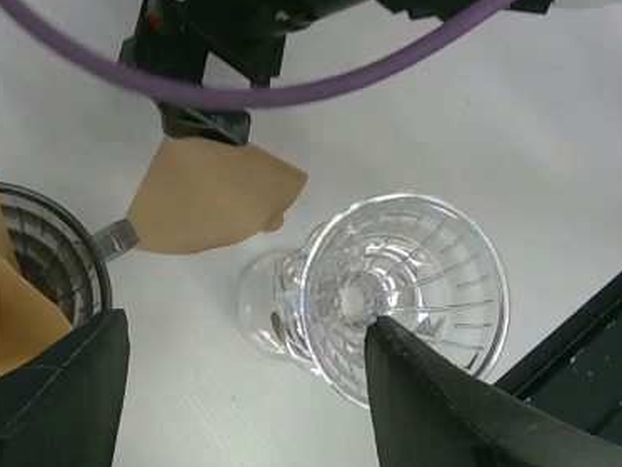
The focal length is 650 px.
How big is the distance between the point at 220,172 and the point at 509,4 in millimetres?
279

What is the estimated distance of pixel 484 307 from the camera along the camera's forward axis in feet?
1.076

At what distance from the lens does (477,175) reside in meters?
0.571

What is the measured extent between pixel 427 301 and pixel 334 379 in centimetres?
7.1

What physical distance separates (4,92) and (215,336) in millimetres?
241

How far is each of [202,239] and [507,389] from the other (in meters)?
0.285

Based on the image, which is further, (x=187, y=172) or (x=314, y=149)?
(x=314, y=149)

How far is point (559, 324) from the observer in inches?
22.89

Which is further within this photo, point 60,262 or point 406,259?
point 406,259

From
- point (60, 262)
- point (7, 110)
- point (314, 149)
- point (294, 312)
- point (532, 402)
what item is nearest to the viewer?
point (60, 262)

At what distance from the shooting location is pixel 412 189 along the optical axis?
55.1 centimetres

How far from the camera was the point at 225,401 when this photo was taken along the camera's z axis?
0.489m

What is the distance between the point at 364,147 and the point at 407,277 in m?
0.224

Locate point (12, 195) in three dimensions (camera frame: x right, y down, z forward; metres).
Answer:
(-0.127, -0.016, 0.266)

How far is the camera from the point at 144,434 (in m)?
0.468

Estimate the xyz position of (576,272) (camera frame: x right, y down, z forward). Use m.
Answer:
(0.229, 0.034, 0.591)

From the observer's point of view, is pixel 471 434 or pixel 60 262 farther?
pixel 60 262

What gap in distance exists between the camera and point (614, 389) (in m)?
0.584

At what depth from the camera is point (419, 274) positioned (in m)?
0.338

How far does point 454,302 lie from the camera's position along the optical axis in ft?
1.093

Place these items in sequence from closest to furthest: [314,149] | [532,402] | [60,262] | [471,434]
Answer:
[471,434] → [60,262] → [314,149] → [532,402]

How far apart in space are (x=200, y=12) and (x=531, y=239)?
35.8 centimetres

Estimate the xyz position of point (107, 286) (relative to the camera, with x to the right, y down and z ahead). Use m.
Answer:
(-0.089, 0.023, 0.276)
